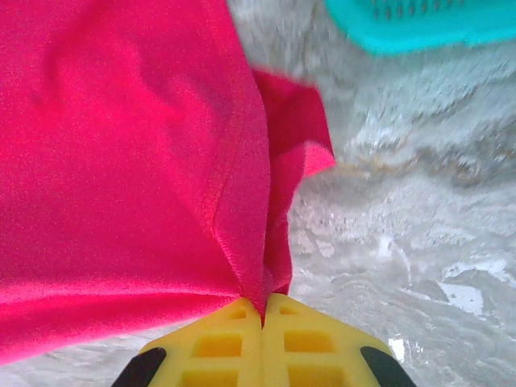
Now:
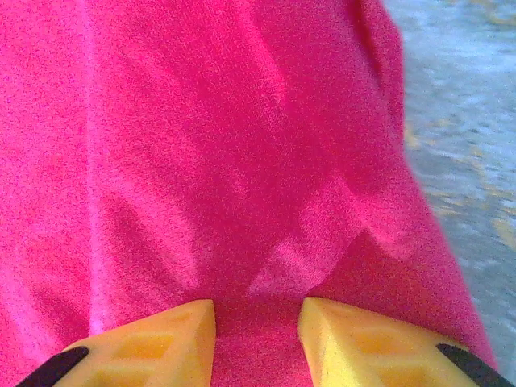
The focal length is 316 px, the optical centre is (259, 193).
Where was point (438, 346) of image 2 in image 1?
on the gripper
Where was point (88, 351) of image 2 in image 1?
on the gripper
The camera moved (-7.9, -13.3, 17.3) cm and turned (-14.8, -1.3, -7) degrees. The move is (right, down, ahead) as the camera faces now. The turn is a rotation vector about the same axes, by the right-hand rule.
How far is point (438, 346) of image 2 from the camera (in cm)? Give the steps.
Match in image 1: it moves with the camera, so can't triangulate
Estimated depth ~ 6.2 cm
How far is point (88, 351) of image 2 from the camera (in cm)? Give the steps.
Match in image 1: it moves with the camera, so can't triangulate
Estimated depth ~ 6.3 cm
